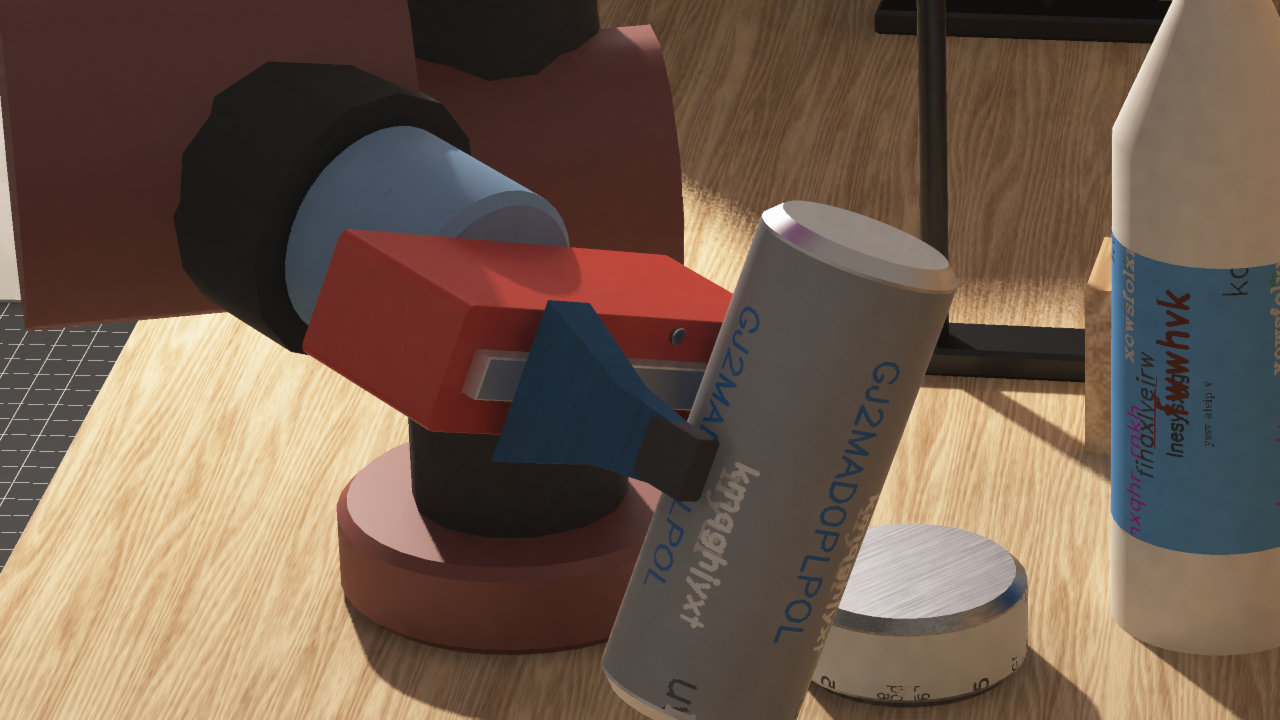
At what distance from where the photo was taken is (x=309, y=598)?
1.977 metres

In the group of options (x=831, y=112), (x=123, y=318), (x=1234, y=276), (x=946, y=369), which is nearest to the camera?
(x=123, y=318)

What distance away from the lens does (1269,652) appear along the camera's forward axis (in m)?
1.912

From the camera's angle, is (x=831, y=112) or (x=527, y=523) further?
(x=831, y=112)

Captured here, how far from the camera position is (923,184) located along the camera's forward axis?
2.121 m

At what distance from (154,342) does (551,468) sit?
32.2cm

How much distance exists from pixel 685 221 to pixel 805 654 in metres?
0.941

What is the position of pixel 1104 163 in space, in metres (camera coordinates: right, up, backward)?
(0.204, 0.086, -2.347)

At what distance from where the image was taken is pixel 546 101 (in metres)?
1.881

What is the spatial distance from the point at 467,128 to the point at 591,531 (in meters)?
0.164

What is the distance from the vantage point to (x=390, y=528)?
6.394ft

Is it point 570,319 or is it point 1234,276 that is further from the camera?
point 1234,276

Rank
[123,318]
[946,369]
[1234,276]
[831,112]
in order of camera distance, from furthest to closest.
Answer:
[831,112] > [946,369] > [1234,276] > [123,318]

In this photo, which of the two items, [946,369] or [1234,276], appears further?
[946,369]

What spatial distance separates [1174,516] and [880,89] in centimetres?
57.9

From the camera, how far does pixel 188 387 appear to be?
2.157 m

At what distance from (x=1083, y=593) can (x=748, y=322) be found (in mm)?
632

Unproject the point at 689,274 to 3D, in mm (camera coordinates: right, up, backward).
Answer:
(14, 24, -1475)

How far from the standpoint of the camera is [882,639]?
186.8 cm

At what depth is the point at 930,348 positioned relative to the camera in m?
1.356

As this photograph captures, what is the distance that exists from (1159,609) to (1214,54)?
209 mm

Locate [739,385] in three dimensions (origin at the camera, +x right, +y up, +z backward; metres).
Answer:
(0.025, -0.006, -1.351)

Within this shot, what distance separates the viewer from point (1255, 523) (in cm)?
189.1
